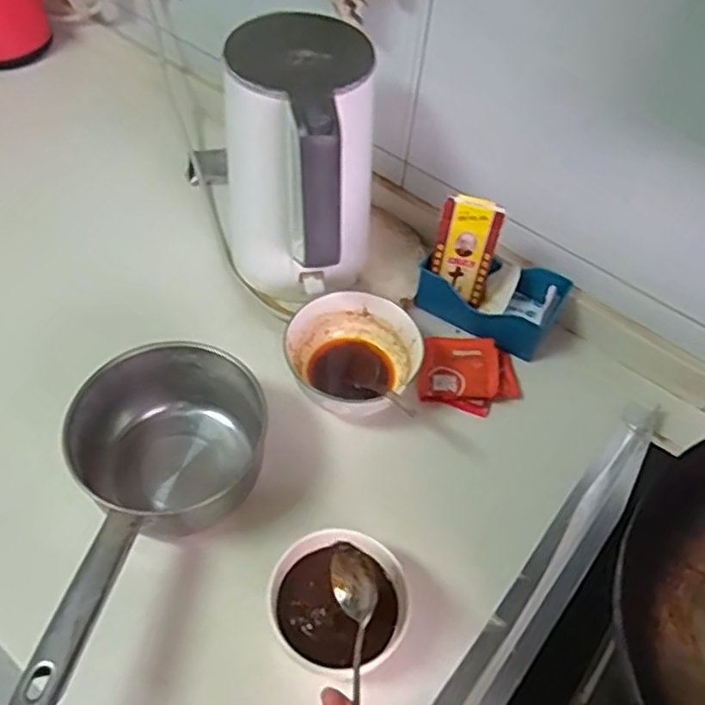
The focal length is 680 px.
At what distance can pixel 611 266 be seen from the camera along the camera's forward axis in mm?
678

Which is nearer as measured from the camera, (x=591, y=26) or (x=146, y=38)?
(x=591, y=26)

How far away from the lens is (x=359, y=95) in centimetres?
55.5

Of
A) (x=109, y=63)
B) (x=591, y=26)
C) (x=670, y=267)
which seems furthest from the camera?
(x=109, y=63)

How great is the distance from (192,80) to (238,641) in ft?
2.266

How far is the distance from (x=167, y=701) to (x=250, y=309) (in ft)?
1.220

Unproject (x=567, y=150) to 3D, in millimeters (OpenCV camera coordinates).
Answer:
(207, -195, 655)

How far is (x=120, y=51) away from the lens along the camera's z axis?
921mm

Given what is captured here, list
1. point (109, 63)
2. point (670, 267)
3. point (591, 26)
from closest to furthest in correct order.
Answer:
point (591, 26) < point (670, 267) < point (109, 63)

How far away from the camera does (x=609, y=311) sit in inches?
27.18

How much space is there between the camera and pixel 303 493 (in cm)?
58.8

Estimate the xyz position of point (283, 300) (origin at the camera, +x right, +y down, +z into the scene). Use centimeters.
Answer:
(-7.1, -5.3, 69.3)

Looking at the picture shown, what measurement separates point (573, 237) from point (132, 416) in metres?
0.459

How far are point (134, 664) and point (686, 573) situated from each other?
0.408m

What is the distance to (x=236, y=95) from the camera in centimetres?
55.9

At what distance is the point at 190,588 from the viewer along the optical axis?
537 mm

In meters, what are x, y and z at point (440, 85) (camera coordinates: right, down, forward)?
(0.086, -0.261, 0.665)

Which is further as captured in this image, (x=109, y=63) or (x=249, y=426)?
(x=109, y=63)

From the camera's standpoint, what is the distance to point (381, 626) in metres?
0.507

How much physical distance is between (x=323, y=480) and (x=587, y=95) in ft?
1.389

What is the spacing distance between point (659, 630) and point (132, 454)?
44.4cm

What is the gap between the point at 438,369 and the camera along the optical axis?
2.175ft

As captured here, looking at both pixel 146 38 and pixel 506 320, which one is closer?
pixel 506 320
